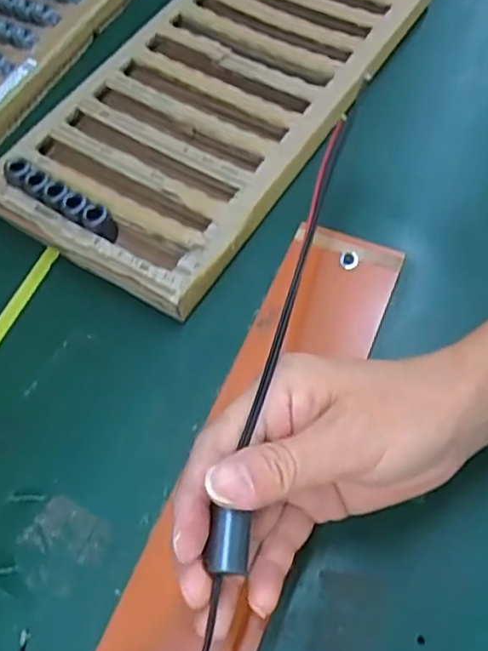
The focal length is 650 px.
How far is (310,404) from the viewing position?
27.4 cm

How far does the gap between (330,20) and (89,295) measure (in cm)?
29.5

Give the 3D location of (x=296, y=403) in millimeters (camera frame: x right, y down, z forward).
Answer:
(22, 33, 275)

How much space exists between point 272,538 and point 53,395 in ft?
0.568

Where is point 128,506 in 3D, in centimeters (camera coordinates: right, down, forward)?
(-6.3, 9.9, 36.3)

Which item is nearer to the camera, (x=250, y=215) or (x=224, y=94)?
(x=250, y=215)

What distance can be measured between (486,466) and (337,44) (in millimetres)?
342

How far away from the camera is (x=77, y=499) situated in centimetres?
36.6

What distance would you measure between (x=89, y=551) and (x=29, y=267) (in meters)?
0.192

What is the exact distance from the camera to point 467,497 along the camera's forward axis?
335 millimetres

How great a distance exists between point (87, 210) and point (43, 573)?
215mm

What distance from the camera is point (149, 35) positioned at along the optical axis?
0.507 meters

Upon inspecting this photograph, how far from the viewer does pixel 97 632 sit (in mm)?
335

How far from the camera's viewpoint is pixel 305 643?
1.067 feet

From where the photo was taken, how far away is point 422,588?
0.332 m

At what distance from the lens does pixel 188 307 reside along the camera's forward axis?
0.403 meters

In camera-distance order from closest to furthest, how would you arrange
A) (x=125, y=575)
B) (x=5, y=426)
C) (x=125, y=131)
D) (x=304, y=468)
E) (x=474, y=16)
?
(x=304, y=468) < (x=125, y=575) < (x=5, y=426) < (x=125, y=131) < (x=474, y=16)

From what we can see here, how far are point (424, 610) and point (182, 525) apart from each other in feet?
0.507

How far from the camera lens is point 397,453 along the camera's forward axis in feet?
0.873

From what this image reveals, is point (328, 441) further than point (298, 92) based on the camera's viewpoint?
No

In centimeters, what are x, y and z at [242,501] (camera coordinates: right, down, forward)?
(-0.1, 6.7, 25.2)

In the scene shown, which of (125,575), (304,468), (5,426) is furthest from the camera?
(5,426)
